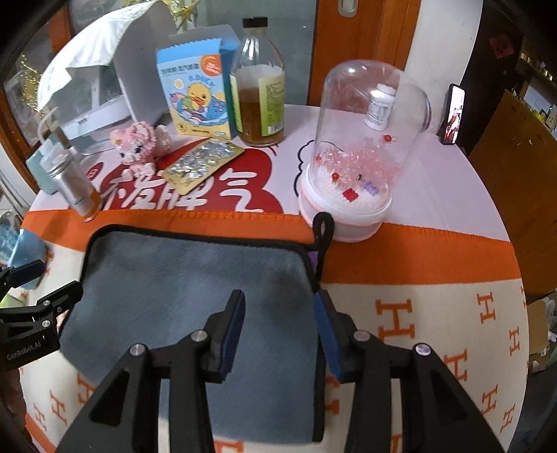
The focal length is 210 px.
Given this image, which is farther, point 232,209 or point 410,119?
point 232,209

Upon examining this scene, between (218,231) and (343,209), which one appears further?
(218,231)

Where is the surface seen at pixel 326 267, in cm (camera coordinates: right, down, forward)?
(4.7, 2.8, 21.0)

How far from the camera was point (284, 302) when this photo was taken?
0.577ft

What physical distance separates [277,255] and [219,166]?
16.3 centimetres

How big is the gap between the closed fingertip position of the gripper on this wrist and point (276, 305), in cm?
5.0

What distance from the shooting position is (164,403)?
127mm

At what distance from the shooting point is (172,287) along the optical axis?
18.4 centimetres

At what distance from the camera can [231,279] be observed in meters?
0.190

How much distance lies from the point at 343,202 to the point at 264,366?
0.161 m

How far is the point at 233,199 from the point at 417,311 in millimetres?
251

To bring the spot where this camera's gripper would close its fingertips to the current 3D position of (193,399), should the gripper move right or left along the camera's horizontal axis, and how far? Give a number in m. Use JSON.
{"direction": "left", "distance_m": 0.026}

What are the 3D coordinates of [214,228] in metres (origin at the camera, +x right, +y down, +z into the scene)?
(-0.073, -0.013, 0.230)

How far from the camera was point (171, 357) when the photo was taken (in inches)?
2.57

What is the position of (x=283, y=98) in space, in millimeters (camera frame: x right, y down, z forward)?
(6, -195, 248)

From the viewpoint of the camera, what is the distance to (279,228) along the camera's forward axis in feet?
0.762

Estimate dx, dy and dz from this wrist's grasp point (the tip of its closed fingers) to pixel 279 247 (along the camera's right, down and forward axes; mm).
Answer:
(-1, -29, 65)

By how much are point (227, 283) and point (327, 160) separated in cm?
14.3

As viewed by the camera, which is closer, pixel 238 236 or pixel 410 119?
pixel 410 119

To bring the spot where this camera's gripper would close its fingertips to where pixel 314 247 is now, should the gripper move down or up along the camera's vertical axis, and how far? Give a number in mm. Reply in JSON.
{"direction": "up", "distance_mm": 29}

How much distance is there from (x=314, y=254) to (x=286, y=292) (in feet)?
0.135

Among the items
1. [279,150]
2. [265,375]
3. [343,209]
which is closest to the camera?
[265,375]

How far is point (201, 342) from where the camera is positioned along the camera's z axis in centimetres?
7.2

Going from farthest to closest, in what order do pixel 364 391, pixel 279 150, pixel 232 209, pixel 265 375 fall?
pixel 279 150 → pixel 232 209 → pixel 265 375 → pixel 364 391

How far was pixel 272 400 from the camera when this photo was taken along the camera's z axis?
0.432 feet

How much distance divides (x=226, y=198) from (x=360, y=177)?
15.8 cm

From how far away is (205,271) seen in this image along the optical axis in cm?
19.4
